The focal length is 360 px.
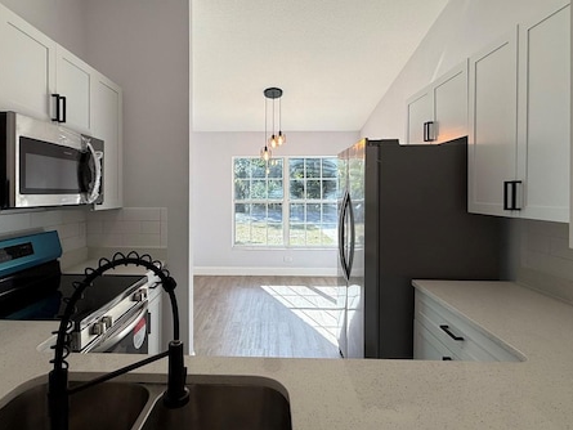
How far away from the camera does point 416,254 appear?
212 centimetres

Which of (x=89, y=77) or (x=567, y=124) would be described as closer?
(x=567, y=124)

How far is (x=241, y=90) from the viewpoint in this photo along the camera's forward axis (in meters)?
4.47

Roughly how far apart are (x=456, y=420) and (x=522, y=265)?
1.59 metres

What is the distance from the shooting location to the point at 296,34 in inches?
128

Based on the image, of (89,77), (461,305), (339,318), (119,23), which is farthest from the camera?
(339,318)

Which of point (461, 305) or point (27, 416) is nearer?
point (27, 416)

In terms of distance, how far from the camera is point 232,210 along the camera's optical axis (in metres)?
6.24

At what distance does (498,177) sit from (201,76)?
341 centimetres

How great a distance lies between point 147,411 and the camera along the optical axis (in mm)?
888

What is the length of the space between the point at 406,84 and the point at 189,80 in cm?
239

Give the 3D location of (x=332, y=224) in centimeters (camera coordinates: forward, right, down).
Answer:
(644, 80, 15)

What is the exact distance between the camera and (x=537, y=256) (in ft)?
6.43

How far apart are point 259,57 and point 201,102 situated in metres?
1.51

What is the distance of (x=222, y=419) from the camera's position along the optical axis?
964 millimetres

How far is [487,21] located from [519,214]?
1.40m

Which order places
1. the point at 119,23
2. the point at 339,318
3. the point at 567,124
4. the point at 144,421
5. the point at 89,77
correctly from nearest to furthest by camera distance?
1. the point at 144,421
2. the point at 567,124
3. the point at 89,77
4. the point at 119,23
5. the point at 339,318

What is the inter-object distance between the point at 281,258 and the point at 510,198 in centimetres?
477

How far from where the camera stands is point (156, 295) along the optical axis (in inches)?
89.2

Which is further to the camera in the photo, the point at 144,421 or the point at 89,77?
the point at 89,77

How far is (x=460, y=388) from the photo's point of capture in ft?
3.05

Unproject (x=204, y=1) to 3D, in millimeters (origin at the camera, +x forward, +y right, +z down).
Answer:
(2730, -664, -1711)

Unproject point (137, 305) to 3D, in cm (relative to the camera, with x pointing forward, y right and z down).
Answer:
(186, -79, 47)
